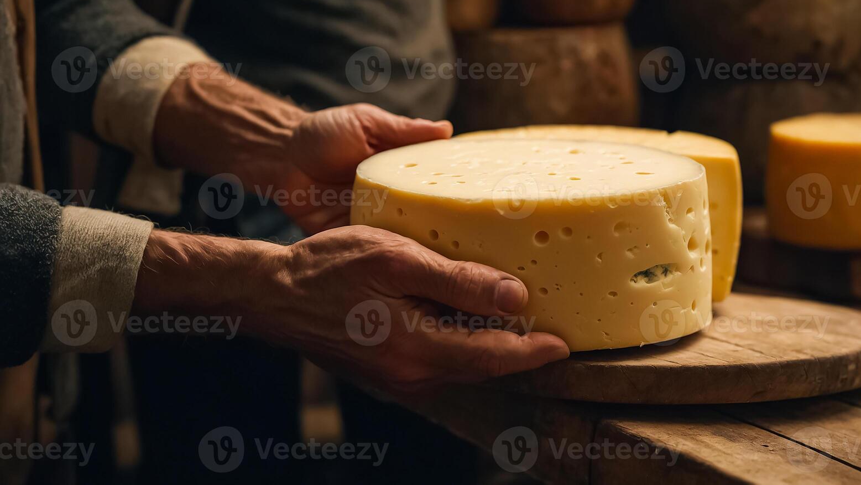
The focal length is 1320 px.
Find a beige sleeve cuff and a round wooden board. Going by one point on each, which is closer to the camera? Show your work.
Beige sleeve cuff: at (139, 117), depth ≈ 100.6 cm
Round wooden board: at (731, 359), depth ≈ 80.2 cm
Depths: 80.2 < 100.6
Closer to the camera: round wooden board
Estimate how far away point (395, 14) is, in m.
1.241
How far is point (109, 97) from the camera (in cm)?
101.0
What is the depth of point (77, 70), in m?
1.017
